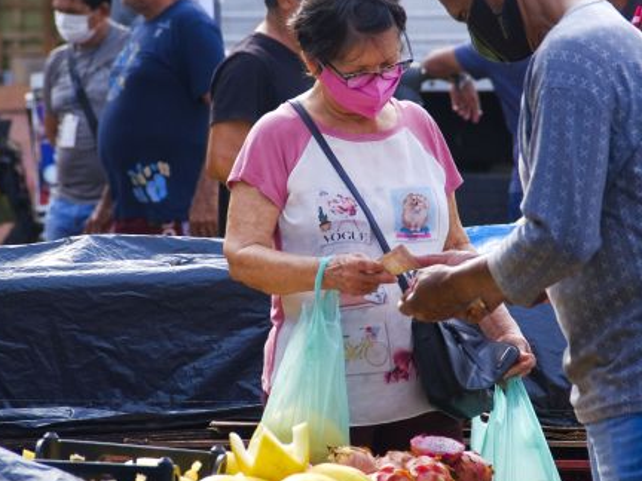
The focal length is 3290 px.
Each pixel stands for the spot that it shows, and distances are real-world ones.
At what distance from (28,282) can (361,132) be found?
2.76 m

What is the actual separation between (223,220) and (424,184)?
18.3 feet

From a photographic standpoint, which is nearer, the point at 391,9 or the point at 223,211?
the point at 391,9

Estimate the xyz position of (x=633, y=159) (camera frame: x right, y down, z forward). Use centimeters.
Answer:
(54, -14, 566)

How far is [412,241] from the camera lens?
747cm

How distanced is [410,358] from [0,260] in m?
3.62

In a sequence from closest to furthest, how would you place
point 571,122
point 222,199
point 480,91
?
point 571,122, point 222,199, point 480,91

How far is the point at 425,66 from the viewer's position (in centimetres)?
1538

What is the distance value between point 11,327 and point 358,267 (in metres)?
3.32

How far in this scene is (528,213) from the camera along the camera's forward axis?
556 centimetres

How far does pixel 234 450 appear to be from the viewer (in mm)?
6864

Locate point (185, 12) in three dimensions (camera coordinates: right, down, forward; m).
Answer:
(-0.54, -0.91, 13.05)

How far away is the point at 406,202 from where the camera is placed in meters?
7.48

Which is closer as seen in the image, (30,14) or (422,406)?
(422,406)

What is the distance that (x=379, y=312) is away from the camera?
7.46 meters

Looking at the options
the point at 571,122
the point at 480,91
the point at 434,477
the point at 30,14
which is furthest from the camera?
the point at 30,14

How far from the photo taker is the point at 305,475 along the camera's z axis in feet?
19.7

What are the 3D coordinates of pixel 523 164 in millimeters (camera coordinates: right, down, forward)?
(367, -138, 5951)

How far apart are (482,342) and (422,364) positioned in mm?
187

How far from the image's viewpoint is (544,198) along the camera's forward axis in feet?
18.1

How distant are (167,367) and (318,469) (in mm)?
4053

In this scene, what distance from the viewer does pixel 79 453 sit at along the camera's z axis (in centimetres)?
697

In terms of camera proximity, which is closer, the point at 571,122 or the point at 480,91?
the point at 571,122
